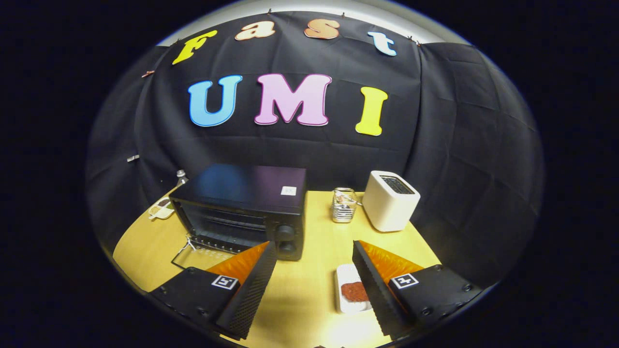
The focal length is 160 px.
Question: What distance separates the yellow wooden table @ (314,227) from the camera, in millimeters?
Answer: ~476 millimeters.

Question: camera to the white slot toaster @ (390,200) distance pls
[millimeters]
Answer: ~408 millimeters.

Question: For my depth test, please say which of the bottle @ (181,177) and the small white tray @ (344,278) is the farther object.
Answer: The bottle.

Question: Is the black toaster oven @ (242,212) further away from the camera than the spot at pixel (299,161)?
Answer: No.

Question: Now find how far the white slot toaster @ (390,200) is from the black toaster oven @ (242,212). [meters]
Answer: ~0.378 meters.

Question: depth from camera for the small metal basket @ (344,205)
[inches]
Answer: ~19.7 inches.

